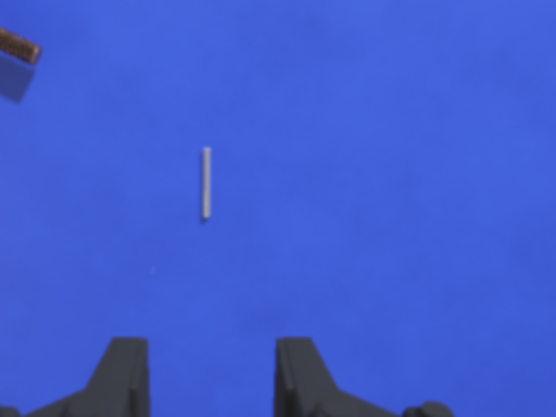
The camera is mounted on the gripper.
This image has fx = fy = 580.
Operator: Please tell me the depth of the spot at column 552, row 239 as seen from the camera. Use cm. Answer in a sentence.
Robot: From the lens, the spot at column 552, row 239 is about 36 cm away.
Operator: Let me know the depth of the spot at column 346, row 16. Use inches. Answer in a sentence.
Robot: The spot at column 346, row 16 has a depth from the camera of 12 in.
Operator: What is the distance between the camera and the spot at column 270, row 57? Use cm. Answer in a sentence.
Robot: From the lens, the spot at column 270, row 57 is about 32 cm away.
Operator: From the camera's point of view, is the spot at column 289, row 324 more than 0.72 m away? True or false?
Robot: False
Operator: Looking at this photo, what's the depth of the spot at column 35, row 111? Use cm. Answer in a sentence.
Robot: The spot at column 35, row 111 sits 31 cm from the camera.
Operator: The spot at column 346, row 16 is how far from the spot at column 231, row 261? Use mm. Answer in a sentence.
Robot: The actual distance between the spot at column 231, row 261 and the spot at column 346, row 16 is close to 147 mm.
